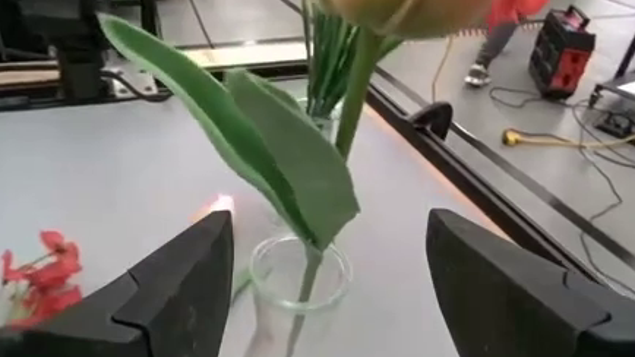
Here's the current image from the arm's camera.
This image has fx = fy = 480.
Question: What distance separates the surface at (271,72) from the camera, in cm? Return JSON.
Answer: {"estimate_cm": 69.1}

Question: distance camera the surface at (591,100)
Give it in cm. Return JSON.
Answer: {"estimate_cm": 304.9}

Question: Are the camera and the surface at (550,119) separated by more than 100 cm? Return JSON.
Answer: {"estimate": true}

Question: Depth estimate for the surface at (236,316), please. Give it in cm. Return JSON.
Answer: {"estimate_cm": 36.1}

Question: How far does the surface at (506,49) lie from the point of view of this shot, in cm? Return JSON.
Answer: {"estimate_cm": 371.7}

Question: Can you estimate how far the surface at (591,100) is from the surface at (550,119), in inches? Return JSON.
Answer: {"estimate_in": 17.8}

